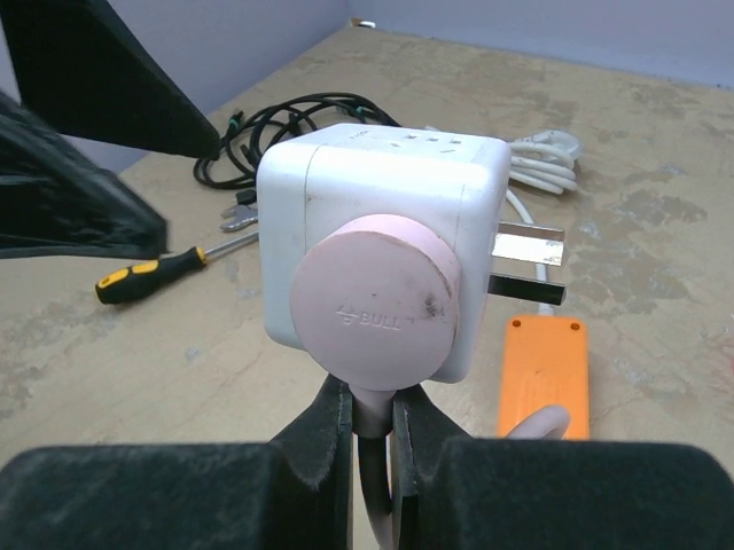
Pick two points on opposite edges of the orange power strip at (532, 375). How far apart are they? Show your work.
True size ≈ 4.9 cm
Edge pixels: (503, 374), (587, 379)
Apparent size = √((587 − 503)² + (379 − 374)²) = 84 px
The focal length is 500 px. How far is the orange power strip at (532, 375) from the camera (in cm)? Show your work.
Depth = focal length × true size ÷ apparent size = 500 × 4.9 ÷ 84 = 29.2 cm
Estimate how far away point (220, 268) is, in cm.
47.0
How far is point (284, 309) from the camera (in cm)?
12.2
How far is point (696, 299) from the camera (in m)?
0.343
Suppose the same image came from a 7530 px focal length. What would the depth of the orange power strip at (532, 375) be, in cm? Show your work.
Depth = focal length × true size ÷ apparent size = 7530 × 4.9 ÷ 84 = 439.2 cm
